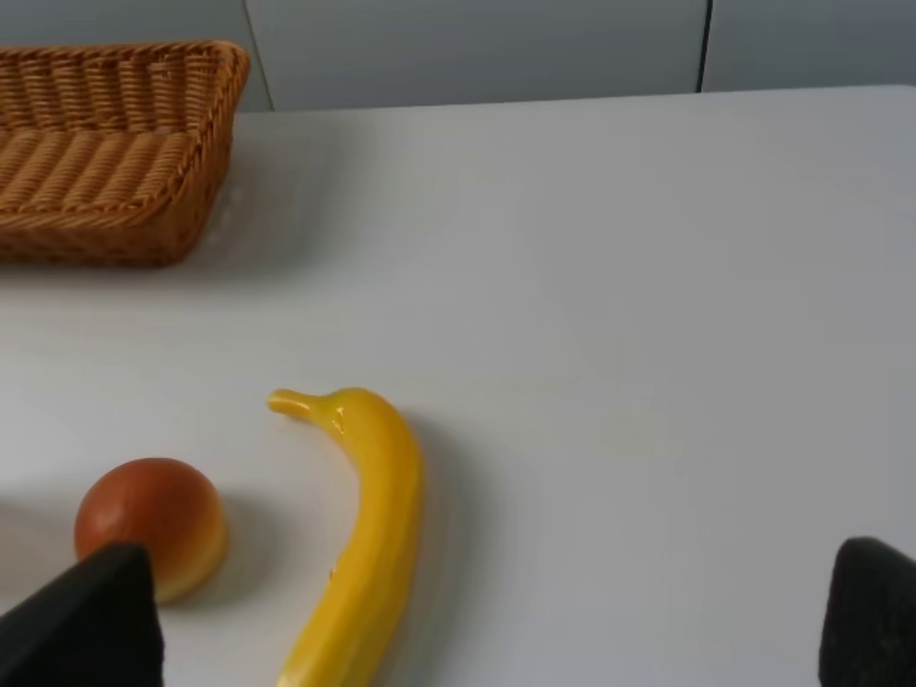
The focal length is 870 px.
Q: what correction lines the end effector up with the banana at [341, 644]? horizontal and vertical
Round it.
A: 5 cm left and 18 cm down to line up with the banana at [341, 644].
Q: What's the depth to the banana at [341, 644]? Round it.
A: It's 36 cm away.
